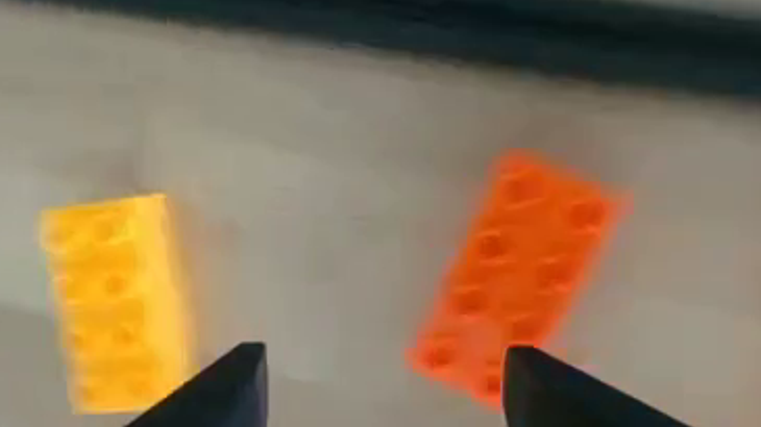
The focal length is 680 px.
Hand placement for shoving the yellow block @ <115, 300> toward the gripper: right or left side of it, from the camera's view?

left

Setting something down next to the orange-red block @ <516, 273> but not between the yellow block @ <115, 300> and the orange-red block @ <516, 273>, which side of the orange-red block @ <516, 273> should it go, left or right?

right

